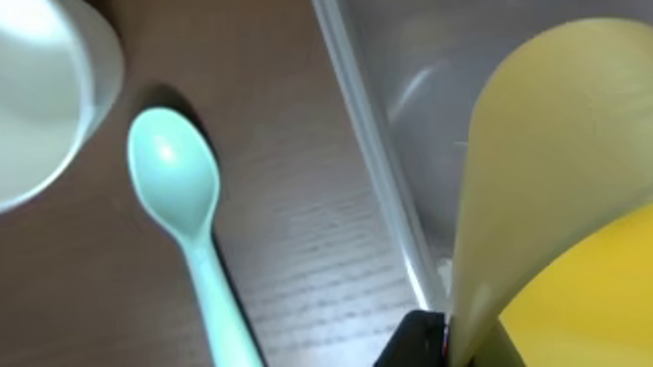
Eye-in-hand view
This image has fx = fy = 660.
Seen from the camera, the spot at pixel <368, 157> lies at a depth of thirty centimetres.
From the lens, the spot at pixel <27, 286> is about thirty-one centimetres away.
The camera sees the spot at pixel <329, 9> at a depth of twenty-eight centimetres.
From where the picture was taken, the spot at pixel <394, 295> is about thirty-one centimetres away.
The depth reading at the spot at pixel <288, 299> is thirty-one centimetres.
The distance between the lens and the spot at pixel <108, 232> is thirty centimetres.
